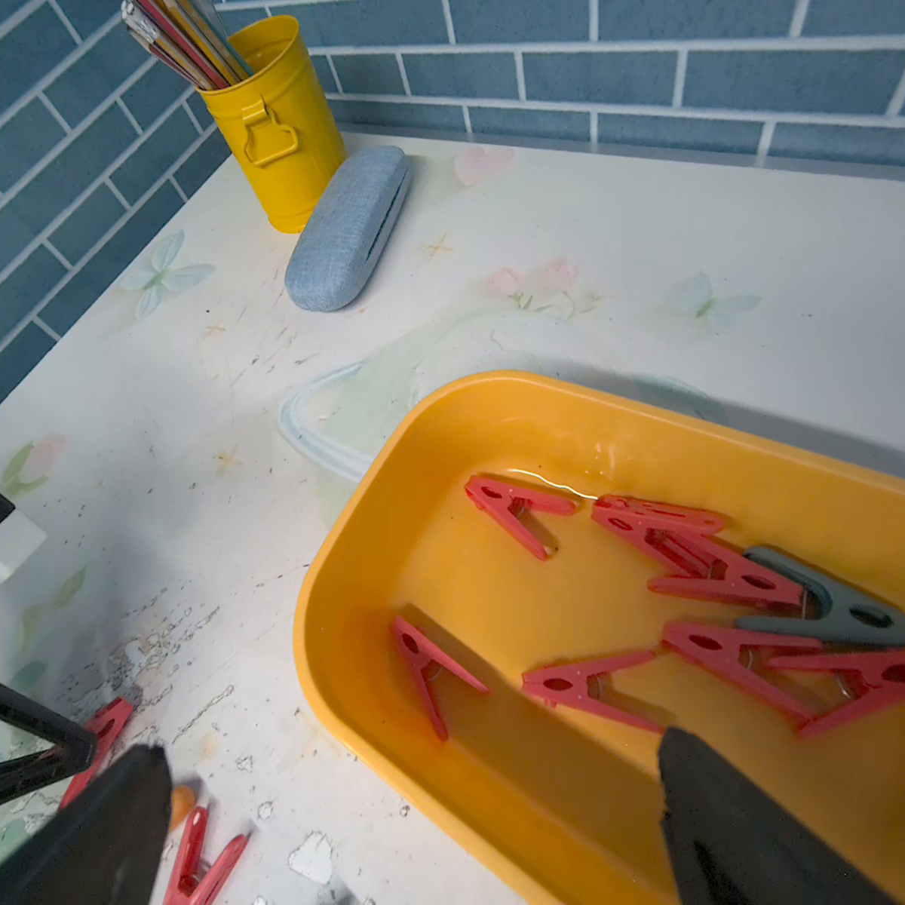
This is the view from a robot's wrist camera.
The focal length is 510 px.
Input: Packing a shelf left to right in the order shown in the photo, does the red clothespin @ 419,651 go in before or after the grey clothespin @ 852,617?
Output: before
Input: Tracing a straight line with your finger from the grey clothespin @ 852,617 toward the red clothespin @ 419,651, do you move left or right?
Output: left
